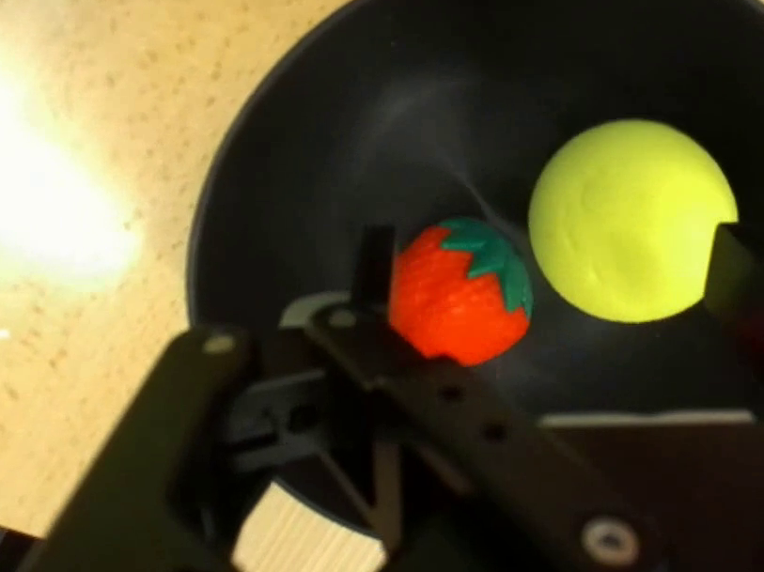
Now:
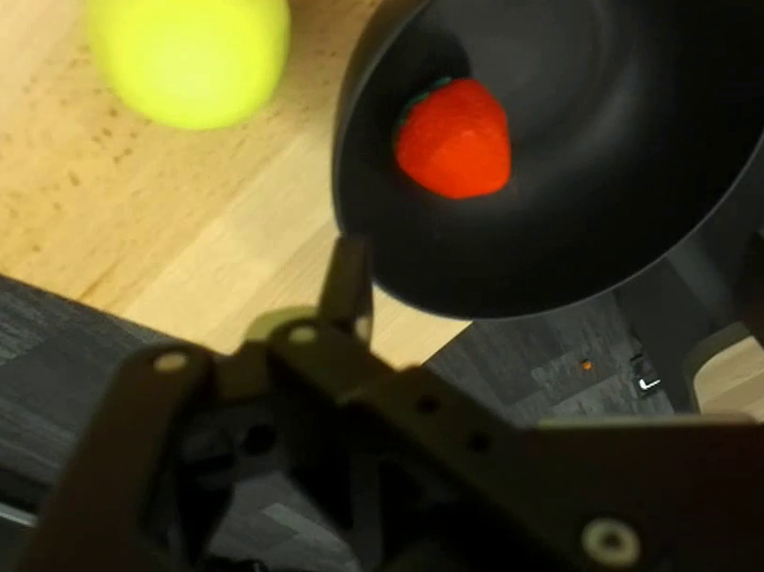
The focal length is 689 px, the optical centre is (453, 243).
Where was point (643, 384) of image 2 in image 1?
out of view
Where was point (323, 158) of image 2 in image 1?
hidden
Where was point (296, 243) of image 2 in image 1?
hidden
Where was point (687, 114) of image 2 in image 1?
[755, 207]
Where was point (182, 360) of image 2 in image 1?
on the gripper
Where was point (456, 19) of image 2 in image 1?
[412, 140]
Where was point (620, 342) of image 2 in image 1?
out of view
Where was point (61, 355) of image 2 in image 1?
out of view
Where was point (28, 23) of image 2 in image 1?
out of view
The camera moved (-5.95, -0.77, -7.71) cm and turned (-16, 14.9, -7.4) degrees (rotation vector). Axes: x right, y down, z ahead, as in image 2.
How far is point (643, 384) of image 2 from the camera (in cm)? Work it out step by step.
Match in image 1: out of view, so can't triangulate
Depth ≈ 239.3 cm
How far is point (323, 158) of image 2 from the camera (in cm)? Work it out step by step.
Match in image 1: hidden, so can't triangulate
Depth ≈ 29.3 cm
